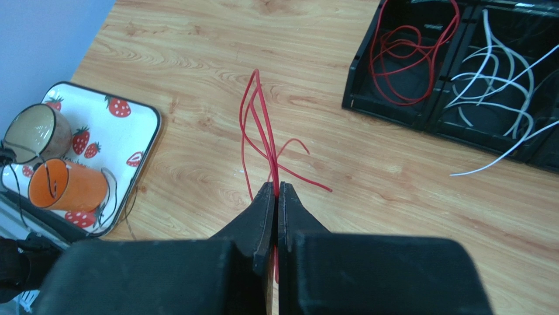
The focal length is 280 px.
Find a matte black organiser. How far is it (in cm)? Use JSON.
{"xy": [522, 22], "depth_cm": 36.2}
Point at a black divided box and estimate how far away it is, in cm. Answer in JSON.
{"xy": [428, 14], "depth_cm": 41.1}
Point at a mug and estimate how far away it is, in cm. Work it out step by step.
Pixel: (68, 186)
Opposite edges: (63, 210), (74, 163)
Size in pixels = sqrt((74 - 63)**2 + (210 - 163)**2) = 48 px
True size ~ 8.1 cm
Distance = focal length * true size / size in pixels = 280 * 8.1 / 48 = 47.2 cm
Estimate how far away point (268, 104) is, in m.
0.502
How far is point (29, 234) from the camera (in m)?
0.562
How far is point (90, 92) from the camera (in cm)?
62.5
